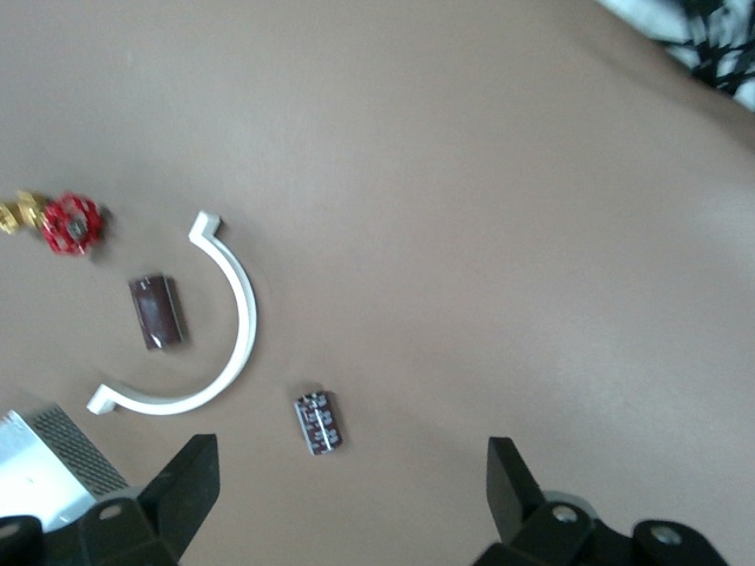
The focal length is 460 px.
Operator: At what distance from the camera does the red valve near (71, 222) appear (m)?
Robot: 0.367 m
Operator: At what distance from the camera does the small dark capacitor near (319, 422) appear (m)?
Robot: 0.378 m
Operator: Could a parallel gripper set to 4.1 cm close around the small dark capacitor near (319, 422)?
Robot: yes
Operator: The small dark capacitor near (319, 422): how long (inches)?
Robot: 2.0 in
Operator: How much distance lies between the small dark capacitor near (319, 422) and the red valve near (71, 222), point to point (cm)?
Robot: 25.9 cm
